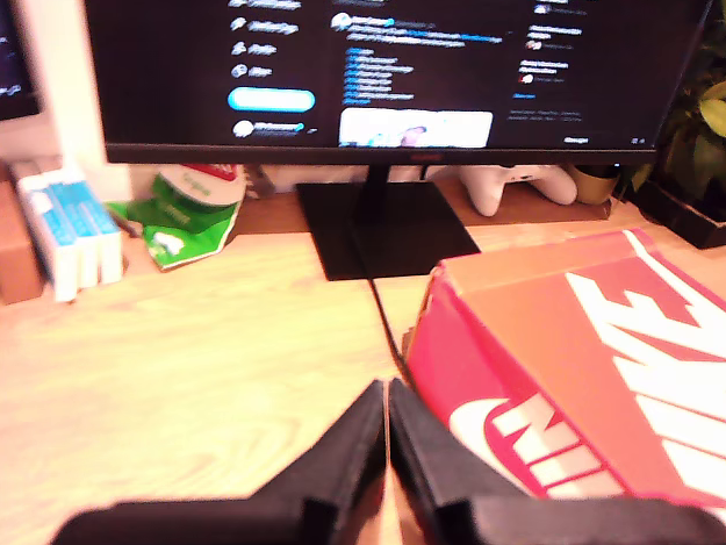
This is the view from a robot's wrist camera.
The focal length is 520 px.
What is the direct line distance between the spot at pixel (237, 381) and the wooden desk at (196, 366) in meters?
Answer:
about 0.039 metres
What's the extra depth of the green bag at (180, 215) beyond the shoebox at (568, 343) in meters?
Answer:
about 0.195 metres
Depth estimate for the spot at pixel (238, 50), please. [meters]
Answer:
about 0.418 metres
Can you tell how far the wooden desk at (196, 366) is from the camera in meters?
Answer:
about 0.455 metres
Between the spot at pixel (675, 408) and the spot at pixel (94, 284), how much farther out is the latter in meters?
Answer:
about 0.188 metres
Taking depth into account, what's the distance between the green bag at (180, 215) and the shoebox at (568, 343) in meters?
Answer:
about 0.405 metres
